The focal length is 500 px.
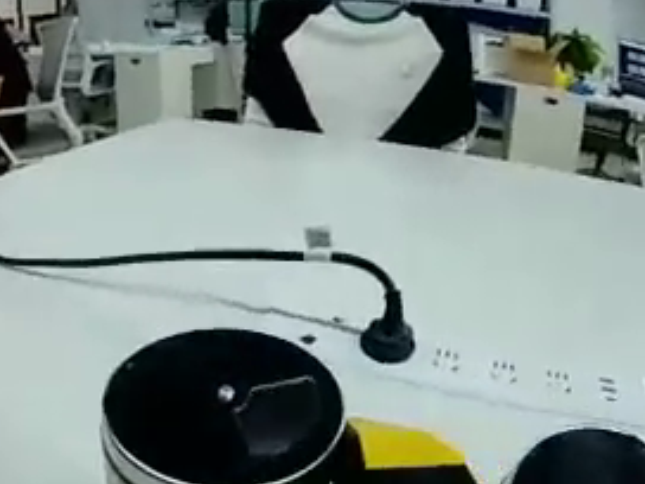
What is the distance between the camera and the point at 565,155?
234.5 cm

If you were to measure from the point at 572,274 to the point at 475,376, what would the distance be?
0.214m

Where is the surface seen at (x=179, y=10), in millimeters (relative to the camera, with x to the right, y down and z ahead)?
(-1499, -2629, 5054)

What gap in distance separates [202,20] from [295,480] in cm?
575.1

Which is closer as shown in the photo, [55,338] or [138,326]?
[55,338]

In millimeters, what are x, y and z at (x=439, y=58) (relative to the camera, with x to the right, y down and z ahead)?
(247, -340, 912)

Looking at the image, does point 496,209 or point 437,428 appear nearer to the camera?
point 437,428

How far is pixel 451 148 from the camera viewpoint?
904mm

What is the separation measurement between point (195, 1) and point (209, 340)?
5768 mm

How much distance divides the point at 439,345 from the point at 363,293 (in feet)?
0.267

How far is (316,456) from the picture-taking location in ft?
0.308

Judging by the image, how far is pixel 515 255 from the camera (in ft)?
1.591

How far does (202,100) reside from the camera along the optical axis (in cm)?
358.2

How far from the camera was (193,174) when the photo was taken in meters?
0.630

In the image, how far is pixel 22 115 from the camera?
1606mm

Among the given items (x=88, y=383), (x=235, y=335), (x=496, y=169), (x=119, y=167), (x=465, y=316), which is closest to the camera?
(x=235, y=335)

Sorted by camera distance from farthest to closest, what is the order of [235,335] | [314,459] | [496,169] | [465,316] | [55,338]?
[496,169], [465,316], [55,338], [235,335], [314,459]

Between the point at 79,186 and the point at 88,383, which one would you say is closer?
the point at 88,383

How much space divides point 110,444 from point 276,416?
0.035m

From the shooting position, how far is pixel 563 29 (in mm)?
3932

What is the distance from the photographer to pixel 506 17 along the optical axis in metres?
4.094

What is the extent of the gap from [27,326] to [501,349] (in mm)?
334

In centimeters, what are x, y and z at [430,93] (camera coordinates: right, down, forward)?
(21.9, -27.0, 91.5)
